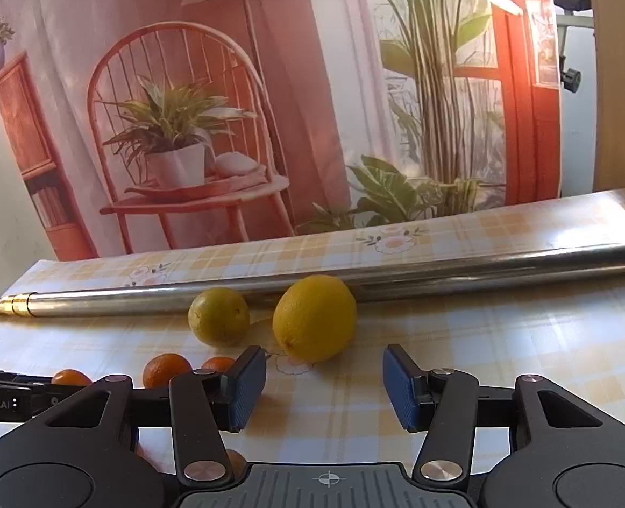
farther object (point (36, 473) | point (455, 171)): point (455, 171)
nearer item, point (91, 496) vs point (608, 153): point (91, 496)
line length point (36, 473) to point (517, 280): 324 mm
